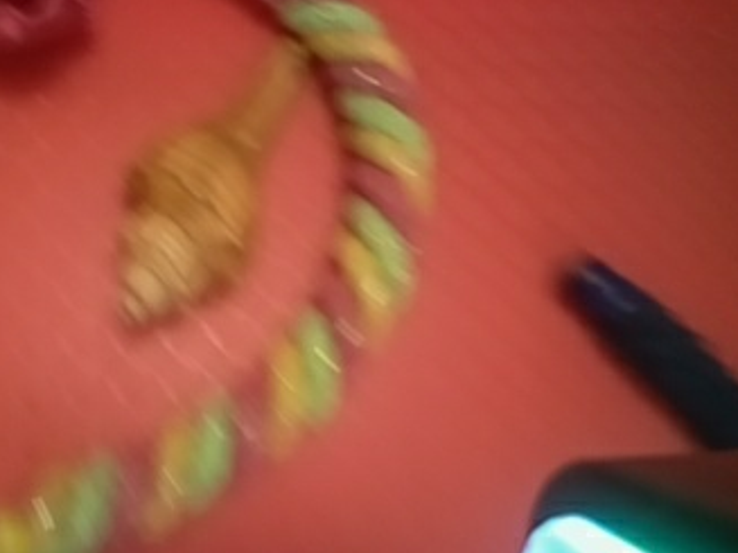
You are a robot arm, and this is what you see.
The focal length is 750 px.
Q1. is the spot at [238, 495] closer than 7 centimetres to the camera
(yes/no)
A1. no

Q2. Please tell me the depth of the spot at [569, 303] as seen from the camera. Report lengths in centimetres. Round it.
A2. roughly 19 centimetres

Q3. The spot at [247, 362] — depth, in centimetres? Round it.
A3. roughly 17 centimetres

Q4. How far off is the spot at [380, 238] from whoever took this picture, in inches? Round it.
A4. roughly 7 inches

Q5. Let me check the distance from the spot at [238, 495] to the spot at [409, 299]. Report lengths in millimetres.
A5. roughly 62 millimetres

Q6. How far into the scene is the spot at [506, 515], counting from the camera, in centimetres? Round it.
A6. roughly 18 centimetres

